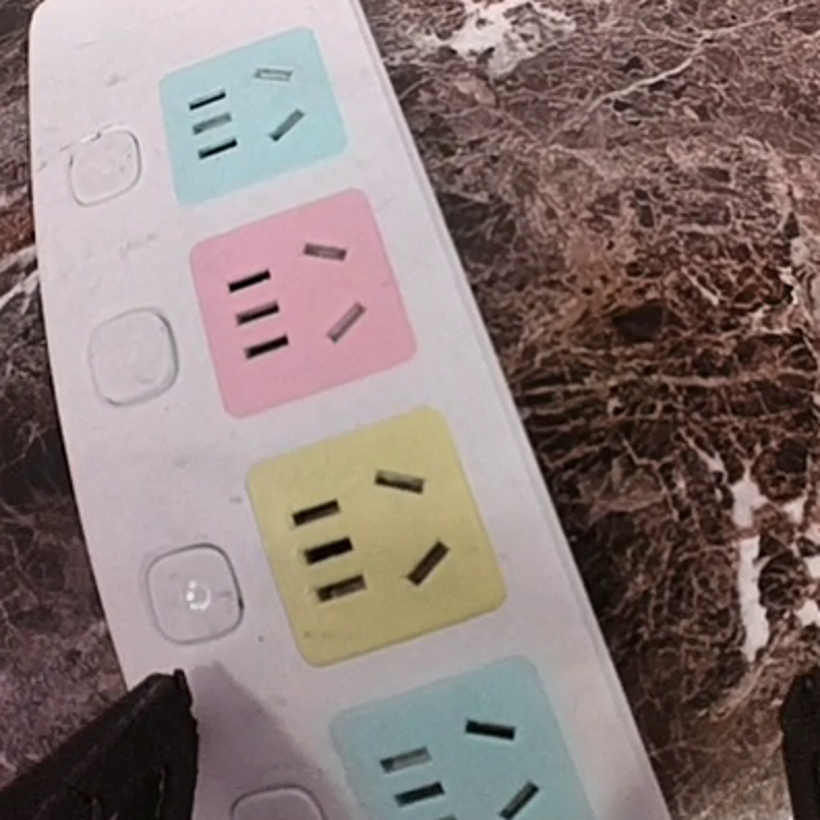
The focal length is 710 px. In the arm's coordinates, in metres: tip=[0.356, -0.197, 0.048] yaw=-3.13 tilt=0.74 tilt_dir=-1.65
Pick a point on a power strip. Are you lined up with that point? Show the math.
Power strip: at (317, 514)
Spot straight below the gripper: (495, 712)
Gap right in the picture: about -0.028 m
Gap up in the picture: about 0.031 m
Picture right, in the arm's axes = (cos(yaw), sin(yaw)) = (cos(-3.13), sin(-3.13)) = (-1.000, -0.012)
Picture up, in the arm's axes = (-sin(yaw), cos(yaw)) = (0.012, -1.000)
Move = gap right * picture right + gap up * picture up = -0.028 * (-1.000, -0.012) + 0.031 * (0.012, -1.000) = (0.028, -0.031) m
New position = tip + move = (0.356, -0.197) + (0.028, -0.031) = (0.384, -0.228) m
Length of the move = sqrt(0.028^2 + (-0.031)^2) = 0.042 m
Lined up (within 0.02 m)? 0.042 >= 0.02, so no
